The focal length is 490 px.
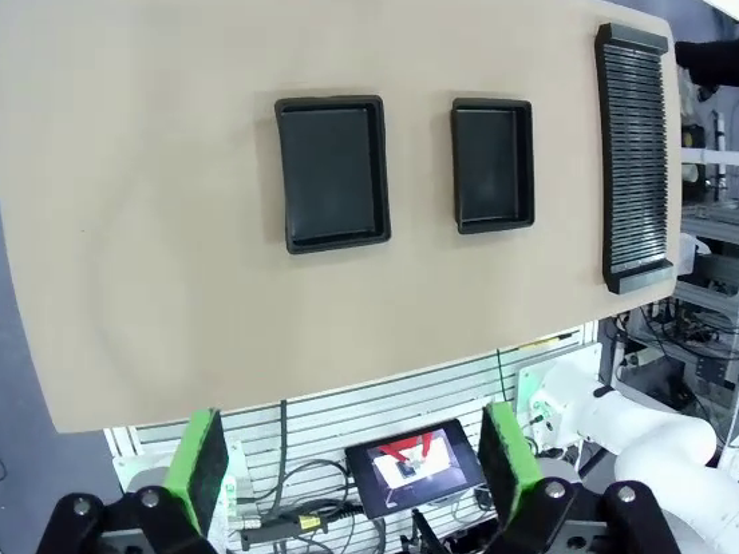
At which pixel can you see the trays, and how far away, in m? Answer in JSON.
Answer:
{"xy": [332, 171], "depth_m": 0.613}

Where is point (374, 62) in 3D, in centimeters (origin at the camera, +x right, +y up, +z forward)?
(0.8, 28.4, 59.7)

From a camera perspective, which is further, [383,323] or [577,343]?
[577,343]

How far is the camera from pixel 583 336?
103.5 centimetres

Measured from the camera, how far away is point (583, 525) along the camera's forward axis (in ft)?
0.298

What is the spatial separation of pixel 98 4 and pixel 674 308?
226.7 centimetres

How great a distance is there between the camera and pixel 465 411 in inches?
37.79

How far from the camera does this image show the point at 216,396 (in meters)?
0.630

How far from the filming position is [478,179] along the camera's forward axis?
0.693 meters

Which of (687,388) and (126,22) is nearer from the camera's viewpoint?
(126,22)

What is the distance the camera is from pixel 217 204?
1.880 ft

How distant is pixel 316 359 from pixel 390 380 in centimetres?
24.8

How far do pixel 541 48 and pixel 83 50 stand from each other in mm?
664

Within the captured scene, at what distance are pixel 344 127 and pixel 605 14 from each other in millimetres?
553

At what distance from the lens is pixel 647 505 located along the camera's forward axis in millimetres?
88

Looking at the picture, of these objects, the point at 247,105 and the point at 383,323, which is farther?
the point at 383,323

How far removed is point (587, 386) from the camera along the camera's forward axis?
930 millimetres

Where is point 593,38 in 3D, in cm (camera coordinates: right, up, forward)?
(39.7, 41.6, 71.2)
